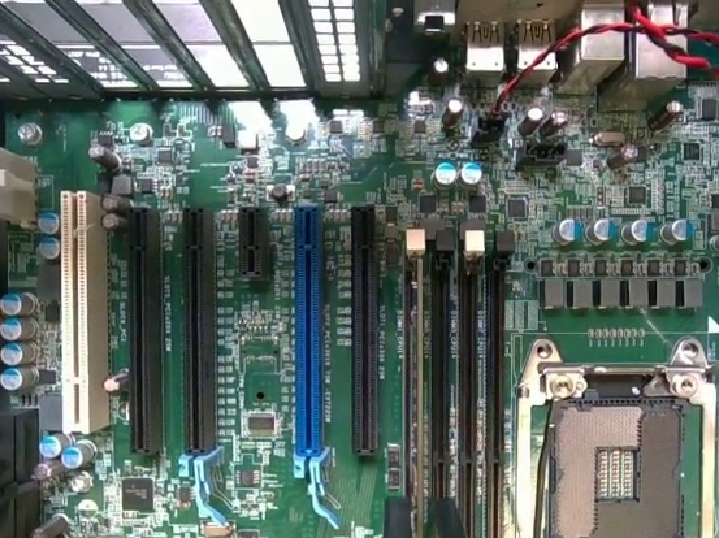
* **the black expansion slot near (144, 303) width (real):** 12 mm
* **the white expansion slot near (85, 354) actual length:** 85 mm
